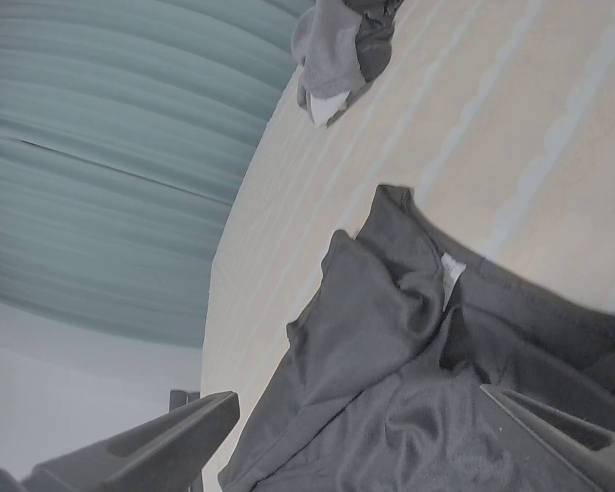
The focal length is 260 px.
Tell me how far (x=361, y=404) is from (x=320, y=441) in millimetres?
66

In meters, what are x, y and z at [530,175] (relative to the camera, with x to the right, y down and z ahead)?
(0.119, -0.041, 0.108)

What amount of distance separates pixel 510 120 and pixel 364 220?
149 millimetres

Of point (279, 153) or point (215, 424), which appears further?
point (279, 153)

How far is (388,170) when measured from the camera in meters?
0.230

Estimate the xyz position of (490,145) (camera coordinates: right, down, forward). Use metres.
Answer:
(0.114, -0.067, 0.136)

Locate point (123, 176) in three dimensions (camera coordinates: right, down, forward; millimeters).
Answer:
(-1158, -437, 1469)

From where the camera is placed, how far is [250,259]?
634mm

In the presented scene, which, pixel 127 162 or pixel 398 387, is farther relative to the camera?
pixel 127 162

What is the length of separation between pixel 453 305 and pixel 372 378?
71mm

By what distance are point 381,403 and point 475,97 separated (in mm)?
228

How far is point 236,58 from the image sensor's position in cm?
125.4

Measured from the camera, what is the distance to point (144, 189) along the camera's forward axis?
1546 millimetres

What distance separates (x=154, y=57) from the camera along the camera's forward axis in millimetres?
1149

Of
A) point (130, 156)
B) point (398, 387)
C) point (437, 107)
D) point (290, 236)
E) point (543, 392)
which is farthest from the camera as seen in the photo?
point (130, 156)

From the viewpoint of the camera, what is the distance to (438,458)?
0.320 feet

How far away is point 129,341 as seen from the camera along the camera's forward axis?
2.186 m

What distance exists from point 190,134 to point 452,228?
163.6cm

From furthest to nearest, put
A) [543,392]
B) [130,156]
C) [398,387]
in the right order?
1. [130,156]
2. [398,387]
3. [543,392]

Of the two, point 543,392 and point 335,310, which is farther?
point 335,310

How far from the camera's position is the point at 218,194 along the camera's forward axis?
167.1cm

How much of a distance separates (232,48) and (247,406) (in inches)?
62.75

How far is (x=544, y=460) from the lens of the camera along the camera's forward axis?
1.38 inches
